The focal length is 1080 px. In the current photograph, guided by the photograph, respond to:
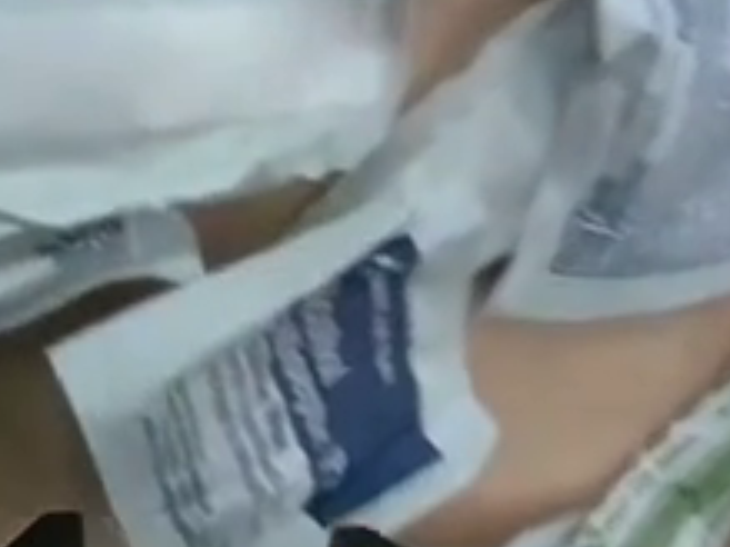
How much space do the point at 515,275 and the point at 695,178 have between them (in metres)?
0.024

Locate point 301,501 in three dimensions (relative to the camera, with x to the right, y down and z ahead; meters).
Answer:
(-0.007, 0.025, 0.118)

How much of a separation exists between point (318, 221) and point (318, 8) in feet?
0.070

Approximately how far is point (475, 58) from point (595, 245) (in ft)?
0.090

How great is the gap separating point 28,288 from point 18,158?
1.1 centimetres

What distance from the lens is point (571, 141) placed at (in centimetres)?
12.1

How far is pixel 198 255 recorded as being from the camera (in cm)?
9.8

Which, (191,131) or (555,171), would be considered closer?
(191,131)

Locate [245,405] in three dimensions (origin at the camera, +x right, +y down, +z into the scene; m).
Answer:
(-0.012, 0.013, 0.107)

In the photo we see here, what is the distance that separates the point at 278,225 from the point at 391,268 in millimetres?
13

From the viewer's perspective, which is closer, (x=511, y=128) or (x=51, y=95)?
(x=51, y=95)

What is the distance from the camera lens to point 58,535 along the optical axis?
97mm

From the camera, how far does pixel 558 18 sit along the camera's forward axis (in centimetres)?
11.4

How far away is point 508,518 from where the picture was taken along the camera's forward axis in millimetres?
149

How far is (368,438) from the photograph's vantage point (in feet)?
0.401

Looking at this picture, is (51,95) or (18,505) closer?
(51,95)

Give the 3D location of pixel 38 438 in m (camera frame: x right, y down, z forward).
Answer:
(-0.033, 0.017, 0.106)

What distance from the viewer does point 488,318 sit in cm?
12.9

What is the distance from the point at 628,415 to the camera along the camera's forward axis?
0.493 feet

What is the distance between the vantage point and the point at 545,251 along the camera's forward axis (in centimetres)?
12.5

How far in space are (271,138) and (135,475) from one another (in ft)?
0.110
